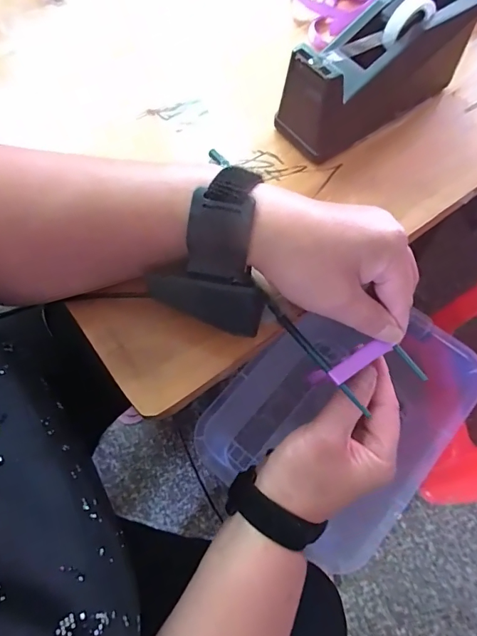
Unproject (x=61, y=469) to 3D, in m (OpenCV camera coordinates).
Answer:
(-0.104, 0.089, 0.230)

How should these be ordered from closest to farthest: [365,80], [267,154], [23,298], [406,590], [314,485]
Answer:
[314,485] < [23,298] < [365,80] < [267,154] < [406,590]

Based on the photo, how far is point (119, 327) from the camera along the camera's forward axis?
280 millimetres

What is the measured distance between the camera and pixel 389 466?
258mm

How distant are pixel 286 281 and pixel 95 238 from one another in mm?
117

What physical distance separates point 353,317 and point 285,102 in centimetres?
19.2

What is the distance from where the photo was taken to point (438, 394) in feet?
2.52

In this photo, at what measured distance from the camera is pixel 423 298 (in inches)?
42.80

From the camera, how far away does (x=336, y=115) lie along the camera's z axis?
0.31 m

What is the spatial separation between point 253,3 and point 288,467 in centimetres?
48.7

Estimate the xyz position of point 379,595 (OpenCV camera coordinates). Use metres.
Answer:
(0.285, 0.563, 0.804)

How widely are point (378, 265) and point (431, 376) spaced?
0.62 metres

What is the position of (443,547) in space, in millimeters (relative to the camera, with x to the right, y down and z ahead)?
(427, 481, 839)

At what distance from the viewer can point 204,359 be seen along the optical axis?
0.901 ft

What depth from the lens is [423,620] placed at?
30.75 inches

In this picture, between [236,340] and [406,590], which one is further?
[406,590]

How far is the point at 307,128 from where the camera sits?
0.33 m

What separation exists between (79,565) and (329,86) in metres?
0.33

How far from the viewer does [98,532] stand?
230mm

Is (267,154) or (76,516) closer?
(76,516)

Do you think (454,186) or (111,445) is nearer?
(454,186)

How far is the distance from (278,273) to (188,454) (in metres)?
0.79

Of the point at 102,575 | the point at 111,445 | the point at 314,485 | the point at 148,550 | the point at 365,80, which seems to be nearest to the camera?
the point at 102,575
